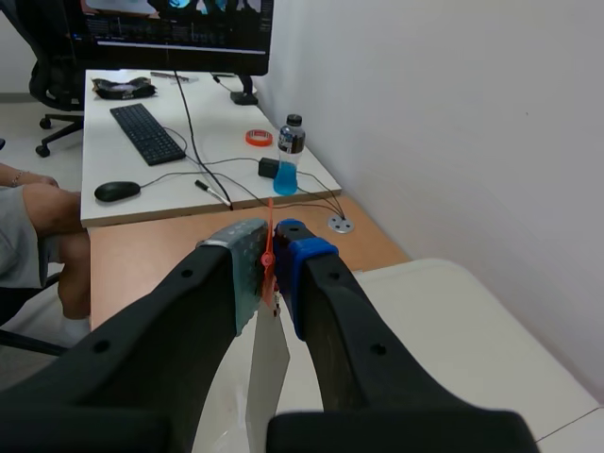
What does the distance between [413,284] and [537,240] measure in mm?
242

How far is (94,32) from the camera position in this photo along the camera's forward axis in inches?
42.01

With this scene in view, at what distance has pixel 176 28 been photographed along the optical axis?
112.7cm

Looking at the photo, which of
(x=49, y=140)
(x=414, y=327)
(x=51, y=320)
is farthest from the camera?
(x=49, y=140)

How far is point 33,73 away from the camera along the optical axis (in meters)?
2.091

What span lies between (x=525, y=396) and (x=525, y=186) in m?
0.339

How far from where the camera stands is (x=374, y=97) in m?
0.917

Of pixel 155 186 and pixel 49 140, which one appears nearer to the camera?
pixel 155 186

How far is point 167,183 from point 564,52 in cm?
89.4

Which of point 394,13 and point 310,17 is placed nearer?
point 394,13

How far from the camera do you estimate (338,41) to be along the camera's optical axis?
3.329 feet

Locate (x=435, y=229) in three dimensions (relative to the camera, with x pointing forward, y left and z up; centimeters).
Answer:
(81.2, -28.2, -1.2)

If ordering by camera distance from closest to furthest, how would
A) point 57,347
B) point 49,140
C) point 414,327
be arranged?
1. point 414,327
2. point 57,347
3. point 49,140

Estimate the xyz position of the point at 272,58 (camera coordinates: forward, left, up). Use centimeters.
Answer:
(141.7, 13.5, 63.7)

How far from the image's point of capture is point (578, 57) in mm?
511

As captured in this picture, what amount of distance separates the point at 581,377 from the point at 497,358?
0.233 metres

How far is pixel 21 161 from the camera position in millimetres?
2075

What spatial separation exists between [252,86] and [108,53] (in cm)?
57.1

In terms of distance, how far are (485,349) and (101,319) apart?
0.633m

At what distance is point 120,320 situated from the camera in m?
0.070

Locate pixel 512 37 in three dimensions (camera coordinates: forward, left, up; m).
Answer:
(0.588, -0.332, 0.302)

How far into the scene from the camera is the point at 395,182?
2.961 ft

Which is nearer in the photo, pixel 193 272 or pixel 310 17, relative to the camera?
pixel 193 272
